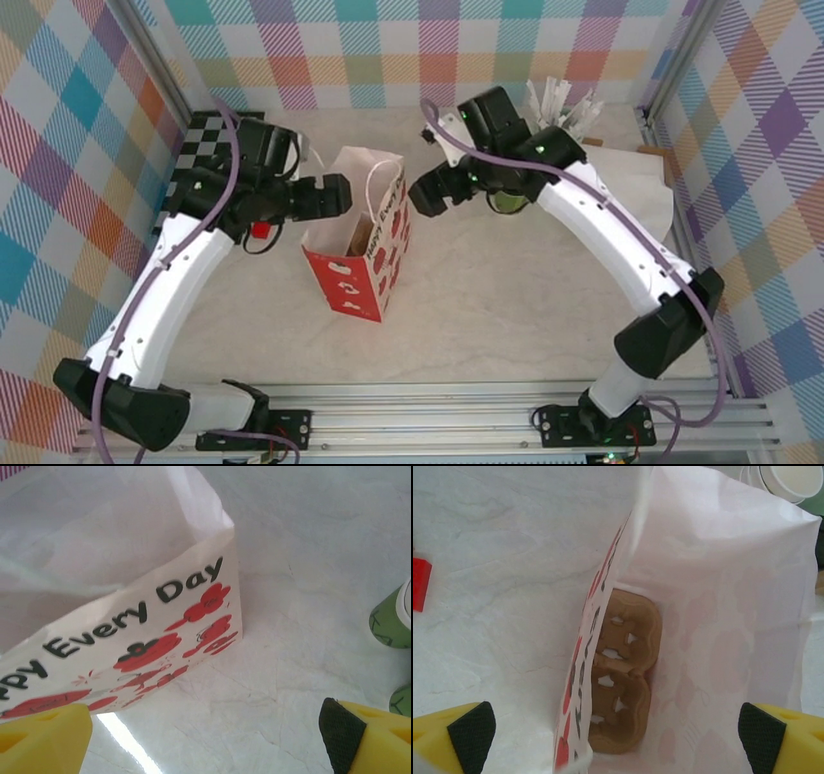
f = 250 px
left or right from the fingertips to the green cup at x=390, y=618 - right
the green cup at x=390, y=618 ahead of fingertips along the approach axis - 18.4 centimeters
